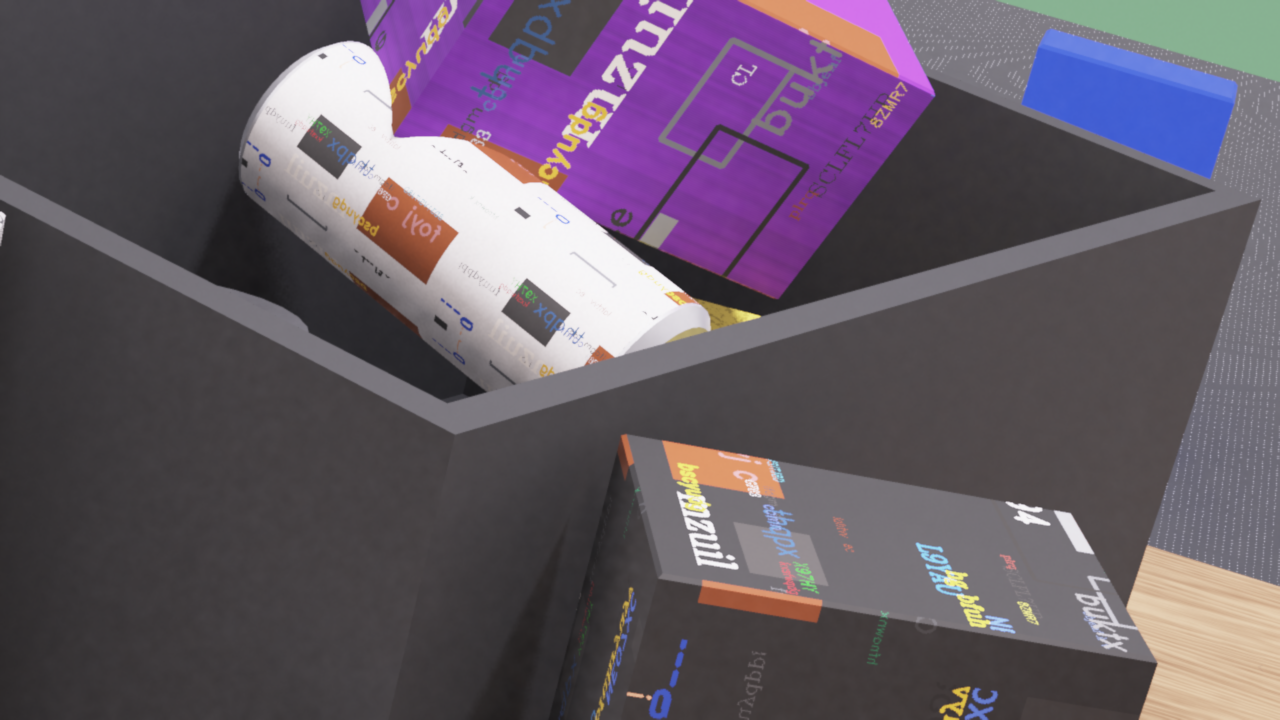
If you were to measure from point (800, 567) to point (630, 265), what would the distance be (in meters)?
0.231

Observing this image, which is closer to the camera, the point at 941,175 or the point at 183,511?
the point at 183,511

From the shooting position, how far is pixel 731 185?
2.592 feet

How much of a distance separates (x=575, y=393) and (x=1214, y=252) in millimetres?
316

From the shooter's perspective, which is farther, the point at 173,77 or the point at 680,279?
the point at 680,279

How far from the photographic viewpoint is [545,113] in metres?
0.763

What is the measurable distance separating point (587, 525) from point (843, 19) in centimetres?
25.3

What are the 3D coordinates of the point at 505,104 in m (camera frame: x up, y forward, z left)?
(0.068, 0.758, 0.036)

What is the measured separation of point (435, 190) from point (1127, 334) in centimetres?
19.5

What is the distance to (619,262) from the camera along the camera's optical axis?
74.3 cm

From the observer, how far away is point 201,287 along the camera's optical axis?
0.563 metres

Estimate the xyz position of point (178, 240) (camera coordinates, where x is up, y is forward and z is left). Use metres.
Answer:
(0.035, 0.840, 0.135)

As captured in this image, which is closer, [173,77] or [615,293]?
[615,293]

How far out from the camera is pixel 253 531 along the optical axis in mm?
557

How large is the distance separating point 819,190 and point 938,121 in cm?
9.3

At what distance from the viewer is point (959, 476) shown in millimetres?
728

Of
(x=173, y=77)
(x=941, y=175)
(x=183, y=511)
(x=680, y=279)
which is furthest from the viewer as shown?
(x=680, y=279)

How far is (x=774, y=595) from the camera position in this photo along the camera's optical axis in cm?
51.1

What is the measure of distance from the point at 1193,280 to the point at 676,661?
0.344 metres

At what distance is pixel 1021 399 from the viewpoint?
742 millimetres

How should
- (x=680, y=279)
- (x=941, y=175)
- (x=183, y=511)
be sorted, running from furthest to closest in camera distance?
(x=680, y=279) → (x=941, y=175) → (x=183, y=511)

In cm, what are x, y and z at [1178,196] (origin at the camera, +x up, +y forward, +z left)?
(4.8, 83.5, -15.7)

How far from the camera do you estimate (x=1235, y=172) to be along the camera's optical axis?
14.486 feet
